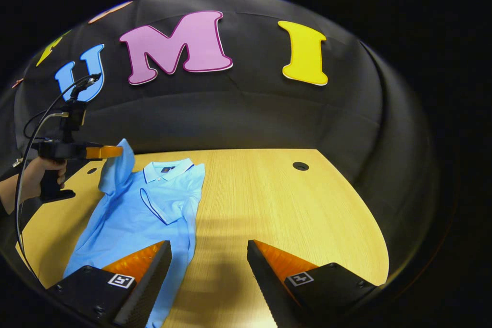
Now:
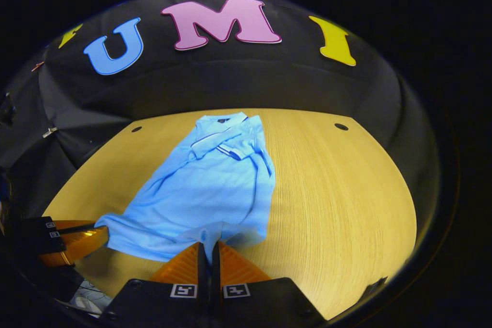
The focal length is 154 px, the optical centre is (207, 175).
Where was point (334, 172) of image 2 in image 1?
[278, 236]
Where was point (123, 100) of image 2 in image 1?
[82, 138]
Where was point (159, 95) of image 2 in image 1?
[112, 136]
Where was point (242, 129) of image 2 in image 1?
[181, 182]
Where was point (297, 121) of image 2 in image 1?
[249, 165]
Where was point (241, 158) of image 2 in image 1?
[167, 223]
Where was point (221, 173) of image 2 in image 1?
[146, 239]
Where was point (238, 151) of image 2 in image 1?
[165, 215]
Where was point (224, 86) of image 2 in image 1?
[173, 127]
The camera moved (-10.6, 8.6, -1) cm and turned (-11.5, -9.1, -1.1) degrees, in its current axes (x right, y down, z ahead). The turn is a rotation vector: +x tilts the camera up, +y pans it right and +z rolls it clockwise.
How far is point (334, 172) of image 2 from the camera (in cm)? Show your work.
In image 1: (278, 236)
Lens distortion: too large to triangulate
Estimated depth ≈ 24.2 cm
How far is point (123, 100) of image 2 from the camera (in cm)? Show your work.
In image 1: (82, 138)
Lens distortion: too large to triangulate
Estimated depth ≈ 60.2 cm
